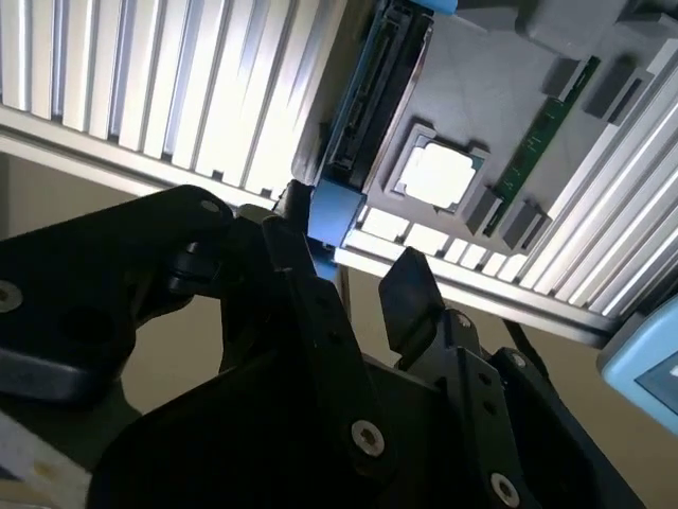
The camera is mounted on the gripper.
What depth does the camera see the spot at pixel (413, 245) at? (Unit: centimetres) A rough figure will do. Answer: 36 centimetres
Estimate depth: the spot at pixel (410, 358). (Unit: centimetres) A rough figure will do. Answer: 12 centimetres
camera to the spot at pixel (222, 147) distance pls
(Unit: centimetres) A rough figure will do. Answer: 32 centimetres
